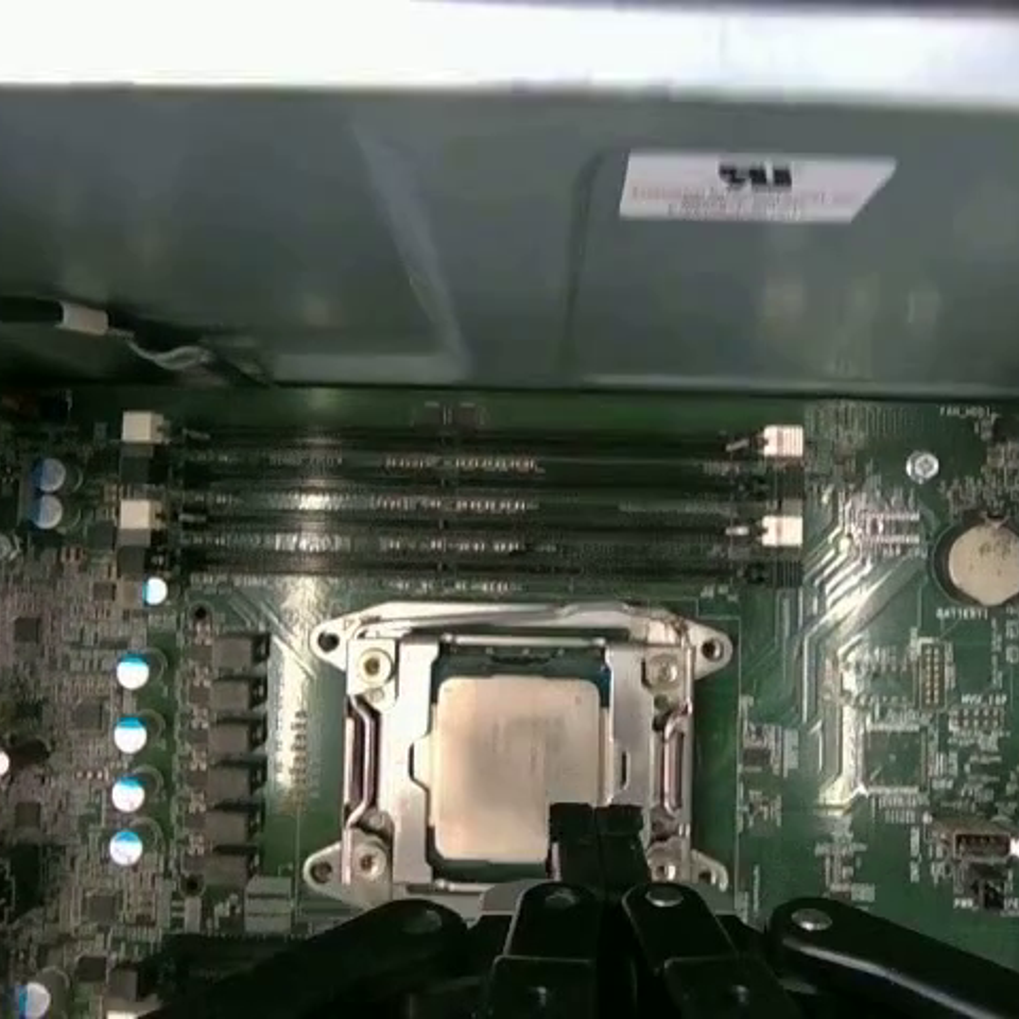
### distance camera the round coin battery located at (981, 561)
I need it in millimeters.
202 millimeters

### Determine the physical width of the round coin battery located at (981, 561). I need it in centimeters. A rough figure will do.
2 centimeters

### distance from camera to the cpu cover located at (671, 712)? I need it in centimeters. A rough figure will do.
20 centimeters

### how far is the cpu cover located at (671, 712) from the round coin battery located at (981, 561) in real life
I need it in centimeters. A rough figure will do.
8 centimeters

